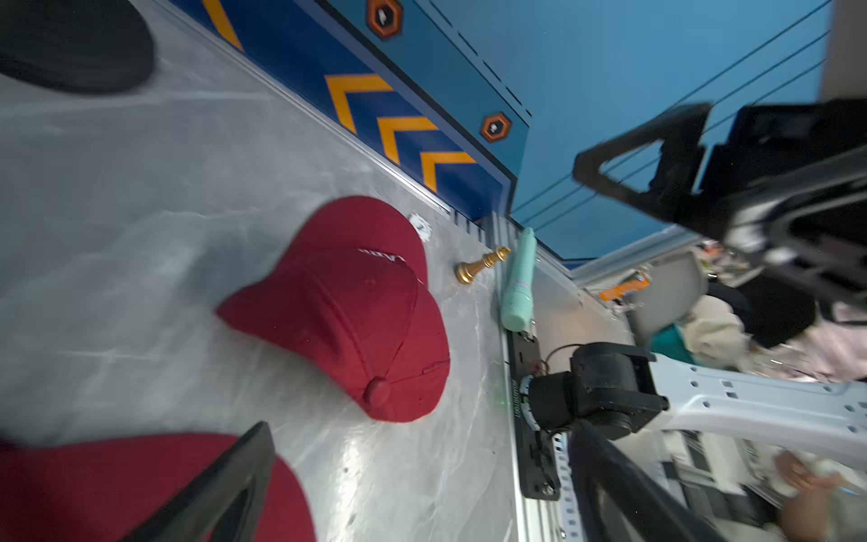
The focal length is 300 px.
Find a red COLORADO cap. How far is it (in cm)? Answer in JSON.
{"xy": [344, 306], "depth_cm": 18.0}
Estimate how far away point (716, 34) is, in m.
0.344
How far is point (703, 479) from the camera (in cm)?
70.7
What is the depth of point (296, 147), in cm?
33.0
